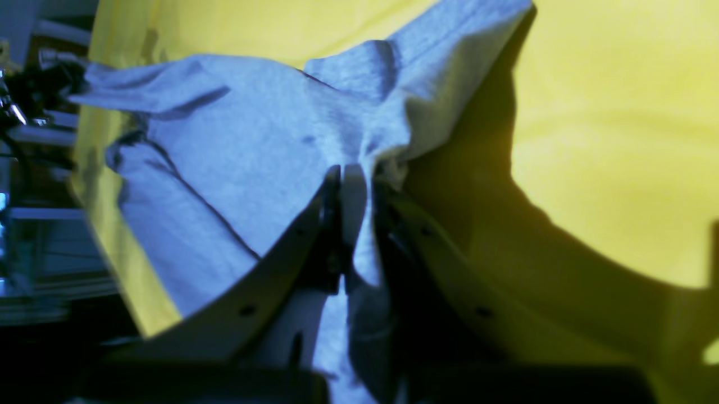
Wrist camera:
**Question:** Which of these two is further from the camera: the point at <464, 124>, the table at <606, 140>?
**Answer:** It would be the point at <464, 124>.

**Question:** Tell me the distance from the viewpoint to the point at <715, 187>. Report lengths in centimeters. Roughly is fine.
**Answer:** It's about 11 cm away.

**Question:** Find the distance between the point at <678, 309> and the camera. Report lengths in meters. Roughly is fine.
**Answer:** That's 0.11 m.

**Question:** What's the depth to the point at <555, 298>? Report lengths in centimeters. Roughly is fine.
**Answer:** Approximately 14 cm.

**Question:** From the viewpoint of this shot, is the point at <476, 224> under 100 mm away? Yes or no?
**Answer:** no

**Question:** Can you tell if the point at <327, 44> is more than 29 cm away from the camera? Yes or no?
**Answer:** no

